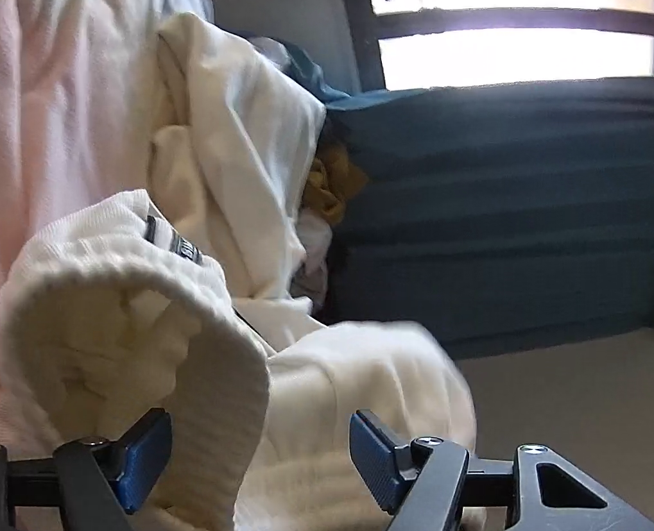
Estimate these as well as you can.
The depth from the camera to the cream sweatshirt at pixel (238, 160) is 36 centimeters.
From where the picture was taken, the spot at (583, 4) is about 151 centimeters away.
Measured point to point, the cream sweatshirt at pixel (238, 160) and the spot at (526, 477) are 32 centimeters apart.
